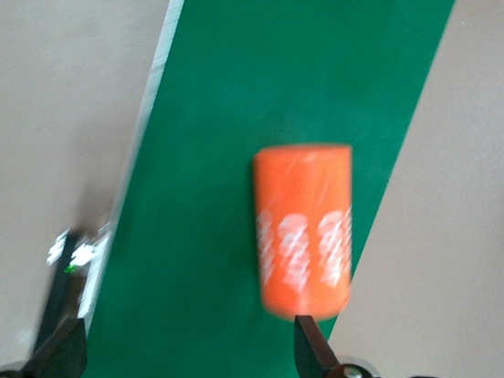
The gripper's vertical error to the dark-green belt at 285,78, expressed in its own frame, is 11.9 centimeters up.
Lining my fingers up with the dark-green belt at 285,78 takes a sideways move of 4.7 centimeters to the right.
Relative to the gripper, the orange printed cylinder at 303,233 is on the right.
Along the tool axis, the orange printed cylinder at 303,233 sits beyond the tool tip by 1.2 centimeters.
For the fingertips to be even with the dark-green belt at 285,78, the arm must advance 3.1 centimeters.
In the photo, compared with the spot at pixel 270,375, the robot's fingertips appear higher.
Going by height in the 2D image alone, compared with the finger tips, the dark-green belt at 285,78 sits higher.
